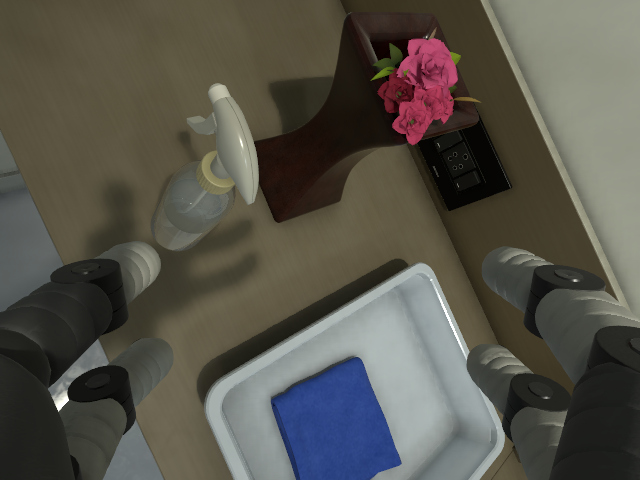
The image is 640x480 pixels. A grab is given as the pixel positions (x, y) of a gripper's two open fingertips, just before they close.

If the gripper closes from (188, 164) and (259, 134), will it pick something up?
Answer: Yes

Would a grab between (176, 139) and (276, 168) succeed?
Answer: Yes

